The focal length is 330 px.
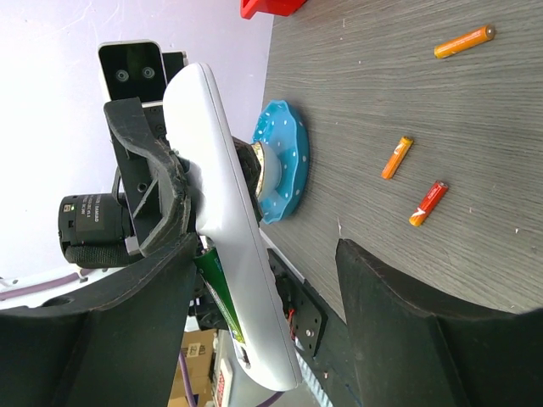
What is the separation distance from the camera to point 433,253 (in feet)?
0.89

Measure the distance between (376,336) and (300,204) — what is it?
39.1cm

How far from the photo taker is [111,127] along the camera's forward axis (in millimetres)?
193

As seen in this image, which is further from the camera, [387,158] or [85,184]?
[85,184]

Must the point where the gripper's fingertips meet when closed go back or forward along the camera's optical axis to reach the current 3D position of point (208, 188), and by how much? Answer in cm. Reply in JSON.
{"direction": "back", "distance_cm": 1.8}

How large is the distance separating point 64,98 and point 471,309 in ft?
2.19

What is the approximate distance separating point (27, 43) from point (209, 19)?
29.8 centimetres

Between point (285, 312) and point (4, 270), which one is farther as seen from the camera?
point (4, 270)

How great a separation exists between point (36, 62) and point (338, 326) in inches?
24.06

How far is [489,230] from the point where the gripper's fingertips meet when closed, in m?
0.17

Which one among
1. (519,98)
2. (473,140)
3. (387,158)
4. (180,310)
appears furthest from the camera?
(387,158)

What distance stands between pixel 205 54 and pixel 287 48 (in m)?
0.17

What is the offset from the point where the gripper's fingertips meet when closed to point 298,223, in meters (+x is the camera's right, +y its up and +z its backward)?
(0.040, -0.012, -0.341)

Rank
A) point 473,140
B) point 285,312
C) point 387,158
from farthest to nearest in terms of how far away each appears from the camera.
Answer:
point 285,312 > point 387,158 > point 473,140

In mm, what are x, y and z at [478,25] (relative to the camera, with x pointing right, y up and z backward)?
(150, 129, -239)

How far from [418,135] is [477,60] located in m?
0.07

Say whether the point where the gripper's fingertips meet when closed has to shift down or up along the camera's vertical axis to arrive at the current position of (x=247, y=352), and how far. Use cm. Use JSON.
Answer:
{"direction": "down", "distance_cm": 4.6}

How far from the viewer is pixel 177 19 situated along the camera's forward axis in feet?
1.92

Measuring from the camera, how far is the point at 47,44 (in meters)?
0.53

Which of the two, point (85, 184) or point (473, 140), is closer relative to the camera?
point (473, 140)

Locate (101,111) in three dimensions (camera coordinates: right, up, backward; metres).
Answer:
(-0.307, 0.164, -0.590)

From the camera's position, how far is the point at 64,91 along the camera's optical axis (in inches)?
22.06

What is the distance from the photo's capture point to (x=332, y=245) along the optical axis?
0.41 metres

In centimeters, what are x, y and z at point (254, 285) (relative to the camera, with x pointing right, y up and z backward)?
(-0.7, -3.2, -13.1)

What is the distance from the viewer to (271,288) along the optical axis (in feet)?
0.44

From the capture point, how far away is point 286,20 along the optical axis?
0.54 m

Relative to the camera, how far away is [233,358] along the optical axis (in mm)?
756
